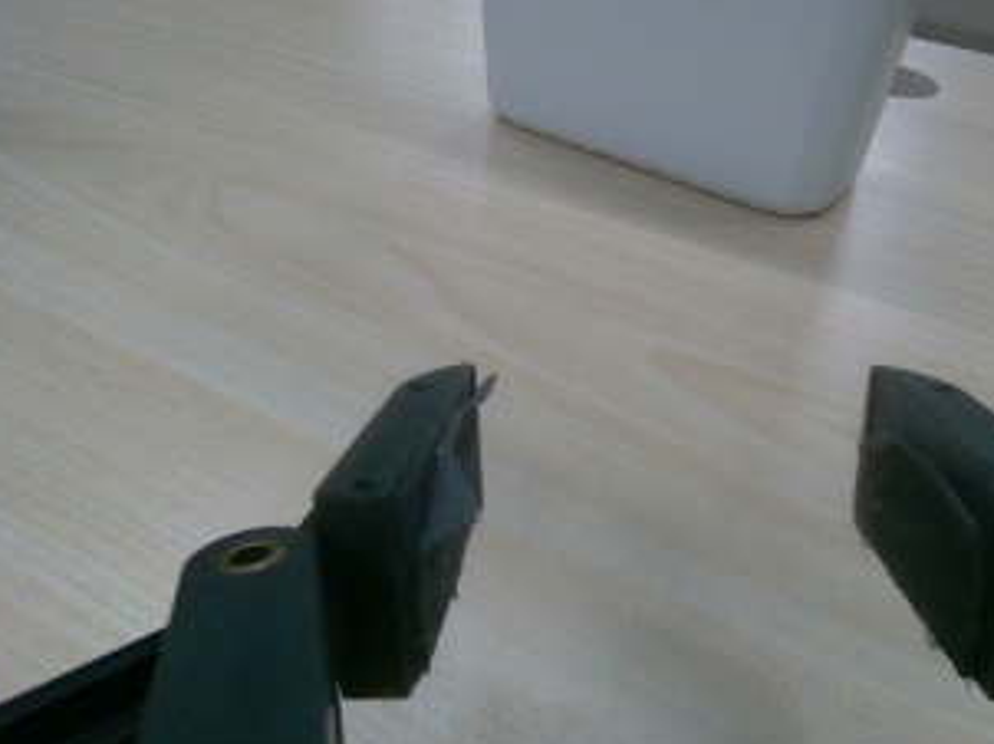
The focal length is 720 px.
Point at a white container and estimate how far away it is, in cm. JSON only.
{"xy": [709, 74], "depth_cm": 22.5}
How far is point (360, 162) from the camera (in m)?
0.252
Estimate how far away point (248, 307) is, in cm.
19.0
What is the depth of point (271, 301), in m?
0.193
